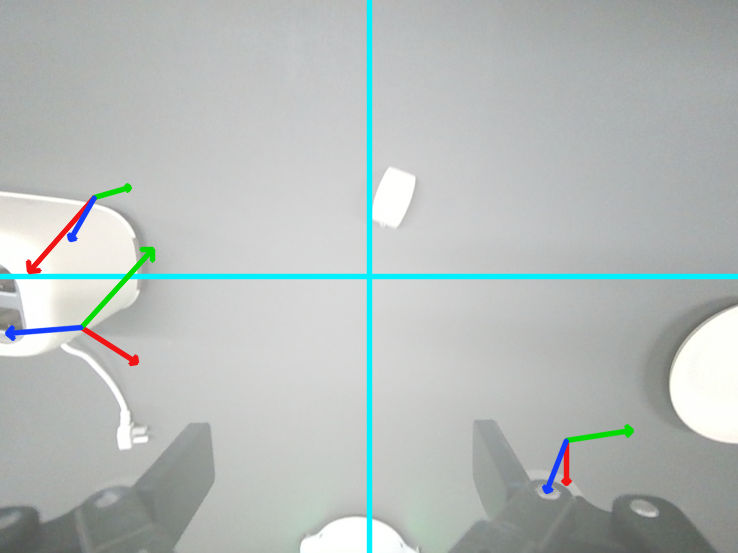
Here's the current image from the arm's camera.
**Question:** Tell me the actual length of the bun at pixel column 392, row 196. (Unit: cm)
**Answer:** Approximately 6.5 centimeters.

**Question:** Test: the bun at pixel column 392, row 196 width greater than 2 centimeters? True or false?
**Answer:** true

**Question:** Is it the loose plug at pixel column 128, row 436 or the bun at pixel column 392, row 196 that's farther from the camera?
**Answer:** The loose plug, I'd say.

